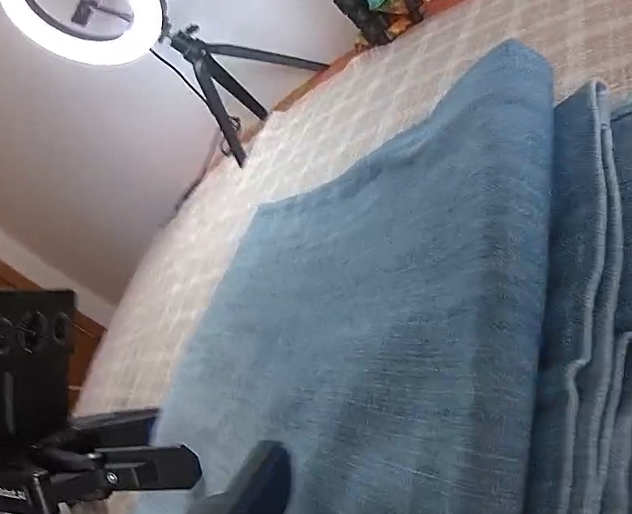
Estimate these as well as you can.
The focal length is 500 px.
How far off is point 169,181 from whoever took this picture?
Answer: approx. 911mm
When you look at this photo, can you tell me which of the two, point 101,250 or point 104,385, is positioned farther away from the camera that took it?
Answer: point 101,250
Give me the depth of point 357,148.
Answer: approx. 349mm
What's the spatial distance between point 104,385 and point 446,71?
Answer: approx. 557mm
From the camera, how far is point 446,71?
Answer: approx. 321mm
Which is the more faraway one, point 476,330 or point 510,11?
Answer: point 510,11
What is the distance between point 357,148 and point 169,181, measured point to point?
Answer: approx. 643mm
Using depth, how far is point 510,11 from point 101,250?
Answer: approx. 1155mm
